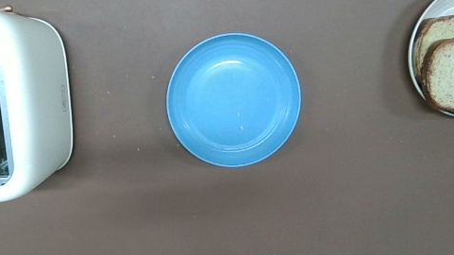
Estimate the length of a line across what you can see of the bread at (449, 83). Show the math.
True size ≈ 10.1 cm
Edges: (449, 39), (449, 110)
Size in pixels = 110 - 39 = 71 px
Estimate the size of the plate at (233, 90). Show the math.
True size ≈ 19.8 cm
Edges: (166, 100), (300, 100)
Size in pixels = 300 - 166 = 134 px
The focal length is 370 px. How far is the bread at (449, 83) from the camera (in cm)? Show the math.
Depth = focal length · true size / size in pixels = 370 · 10.1 / 71 = 52.6 cm
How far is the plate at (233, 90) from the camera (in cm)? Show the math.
Depth = focal length · true size / size in pixels = 370 · 19.8 / 134 = 54.7 cm
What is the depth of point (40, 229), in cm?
59.6
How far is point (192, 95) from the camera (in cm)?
55.1
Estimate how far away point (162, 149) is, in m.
0.573
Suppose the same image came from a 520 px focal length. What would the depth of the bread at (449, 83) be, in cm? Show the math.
Depth = focal length · true size / size in pixels = 520 · 10.1 / 71 = 74.0 cm
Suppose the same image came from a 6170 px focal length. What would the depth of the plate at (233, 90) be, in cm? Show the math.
Depth = focal length · true size / size in pixels = 6170 · 19.8 / 134 = 911.7 cm
